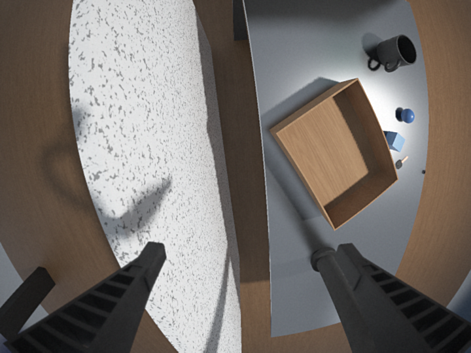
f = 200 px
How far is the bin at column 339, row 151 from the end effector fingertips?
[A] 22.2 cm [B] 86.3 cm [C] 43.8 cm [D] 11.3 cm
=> C
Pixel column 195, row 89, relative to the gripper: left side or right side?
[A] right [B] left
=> B
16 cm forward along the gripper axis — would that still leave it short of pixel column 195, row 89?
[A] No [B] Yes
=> B
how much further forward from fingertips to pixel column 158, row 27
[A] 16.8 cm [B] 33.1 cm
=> A
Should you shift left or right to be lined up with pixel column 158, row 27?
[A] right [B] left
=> B
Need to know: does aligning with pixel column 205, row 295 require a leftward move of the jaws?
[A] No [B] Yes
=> B
